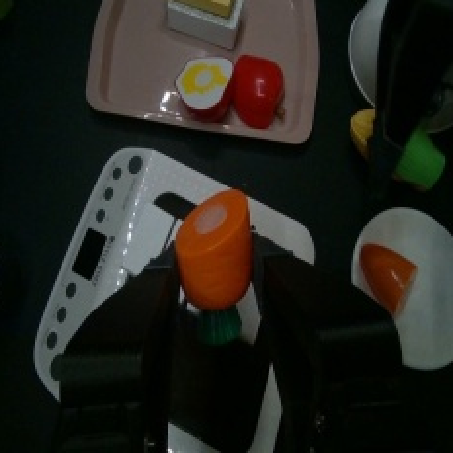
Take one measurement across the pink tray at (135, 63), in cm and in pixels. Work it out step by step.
Physical span: about 22.9 cm
Edge pixels: (93, 31), (318, 64)
Span in the image = sqrt((318 - 93)^2 + (64 - 31)^2) = 227 px
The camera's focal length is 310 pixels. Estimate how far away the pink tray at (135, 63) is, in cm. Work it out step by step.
Depth = focal length * physical span / span in the image = 310 * 22.9 / 227 = 31.3 cm
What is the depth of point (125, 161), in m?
0.25
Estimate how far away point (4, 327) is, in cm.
23.7
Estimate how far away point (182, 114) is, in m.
0.29
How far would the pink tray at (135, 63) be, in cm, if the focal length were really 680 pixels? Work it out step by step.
Depth = focal length * physical span / span in the image = 680 * 22.9 / 227 = 68.6 cm
